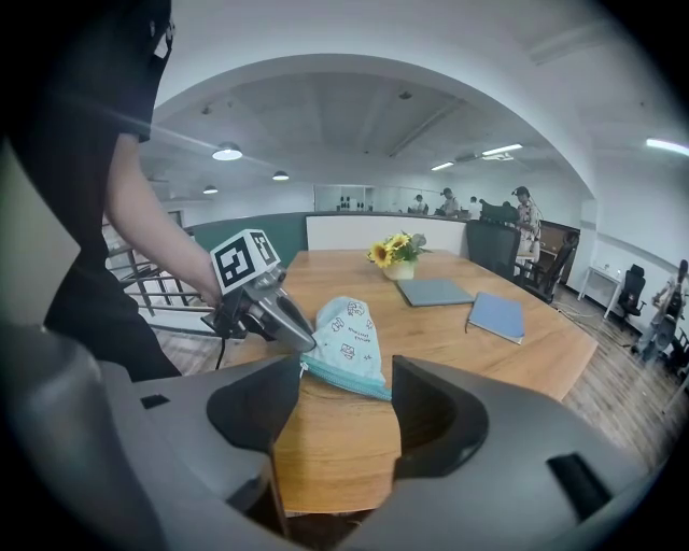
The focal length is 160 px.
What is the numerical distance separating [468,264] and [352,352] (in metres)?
0.870

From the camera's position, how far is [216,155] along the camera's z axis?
1.955m

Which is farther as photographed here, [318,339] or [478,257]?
[478,257]

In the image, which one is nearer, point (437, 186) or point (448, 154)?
point (448, 154)

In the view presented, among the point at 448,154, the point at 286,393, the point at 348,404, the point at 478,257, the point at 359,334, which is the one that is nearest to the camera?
the point at 286,393

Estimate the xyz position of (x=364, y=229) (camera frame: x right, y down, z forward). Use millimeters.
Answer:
(111, -289, 965)

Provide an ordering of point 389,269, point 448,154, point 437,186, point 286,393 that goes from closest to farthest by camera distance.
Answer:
point 286,393
point 389,269
point 448,154
point 437,186

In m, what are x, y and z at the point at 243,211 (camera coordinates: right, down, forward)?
(-2.930, -1.879, 4.021)

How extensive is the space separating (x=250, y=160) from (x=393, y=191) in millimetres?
4139

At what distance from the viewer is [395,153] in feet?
12.611

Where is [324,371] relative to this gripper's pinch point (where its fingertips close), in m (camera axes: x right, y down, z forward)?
(-0.025, 0.087, 0.112)

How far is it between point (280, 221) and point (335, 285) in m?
0.617

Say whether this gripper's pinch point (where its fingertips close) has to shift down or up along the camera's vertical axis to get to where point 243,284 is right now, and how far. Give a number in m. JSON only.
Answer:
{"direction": "up", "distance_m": 0.043}

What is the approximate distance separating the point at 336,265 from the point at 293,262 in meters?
0.226

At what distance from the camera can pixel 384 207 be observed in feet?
14.863

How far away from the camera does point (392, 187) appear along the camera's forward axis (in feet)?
14.192

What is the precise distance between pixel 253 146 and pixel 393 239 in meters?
4.588

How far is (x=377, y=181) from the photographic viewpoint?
13.870 feet

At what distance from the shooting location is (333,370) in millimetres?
221

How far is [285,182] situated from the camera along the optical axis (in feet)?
12.925

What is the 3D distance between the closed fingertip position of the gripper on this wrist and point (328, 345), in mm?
149

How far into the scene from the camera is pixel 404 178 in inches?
166.45

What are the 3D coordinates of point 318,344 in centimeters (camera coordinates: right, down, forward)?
(-4.3, 10.5, 23.9)

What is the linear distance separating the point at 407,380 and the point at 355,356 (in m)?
0.192

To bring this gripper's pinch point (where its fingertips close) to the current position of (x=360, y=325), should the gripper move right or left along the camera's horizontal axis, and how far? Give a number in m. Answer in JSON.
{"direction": "right", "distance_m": 0.032}

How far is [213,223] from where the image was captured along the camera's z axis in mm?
840

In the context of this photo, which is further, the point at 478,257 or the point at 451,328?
the point at 478,257
